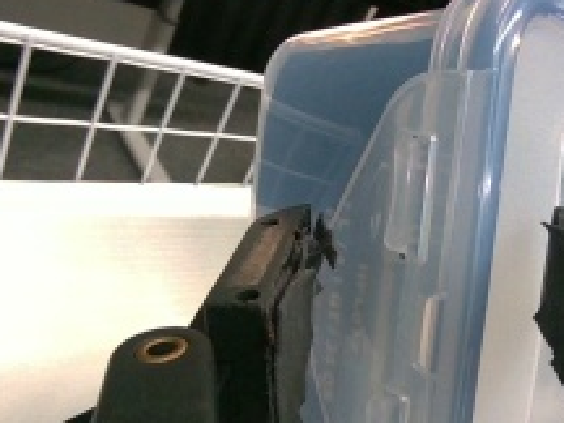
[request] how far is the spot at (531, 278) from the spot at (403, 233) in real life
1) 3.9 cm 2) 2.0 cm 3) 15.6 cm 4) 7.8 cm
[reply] 1
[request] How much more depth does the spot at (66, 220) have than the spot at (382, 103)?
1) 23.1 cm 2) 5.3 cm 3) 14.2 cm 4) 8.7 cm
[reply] 4
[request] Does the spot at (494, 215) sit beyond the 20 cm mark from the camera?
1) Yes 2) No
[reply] 2
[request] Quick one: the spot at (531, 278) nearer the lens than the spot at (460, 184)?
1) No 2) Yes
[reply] 1
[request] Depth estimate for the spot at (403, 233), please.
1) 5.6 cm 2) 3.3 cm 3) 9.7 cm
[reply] 3
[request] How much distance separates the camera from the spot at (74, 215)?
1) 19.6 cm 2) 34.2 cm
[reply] 1
